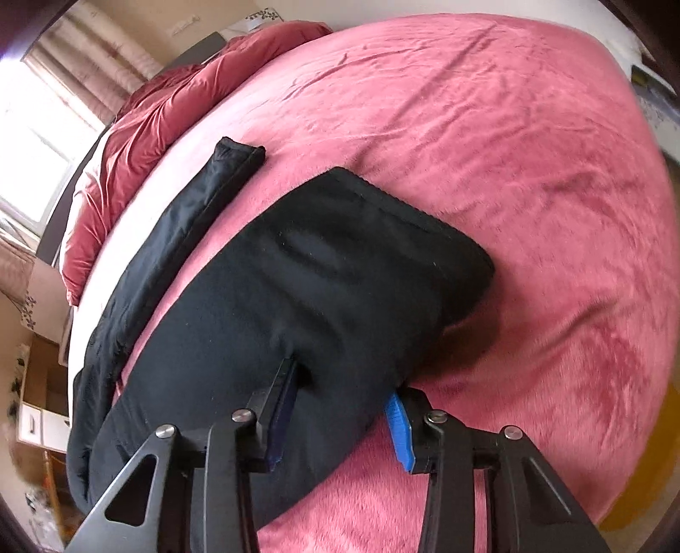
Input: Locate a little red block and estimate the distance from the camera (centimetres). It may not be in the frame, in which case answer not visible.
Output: not visible
Input: Find a leg. Give the pixel, then the depth in centimetres. It may not be in the frame, in which case answer not visible.
Output: 203,203, 21.4cm
Input: Where in the image do you see a red duvet, and how far from the camera (in centimetres)? It may not be in the frame, in which case answer not visible.
Output: 179,102, 61.1cm
Input: At which pixel can you see the pants, and how far away, in centimetres? It may not be in the frame, in which case answer not visible.
Output: 322,288, 11.8cm
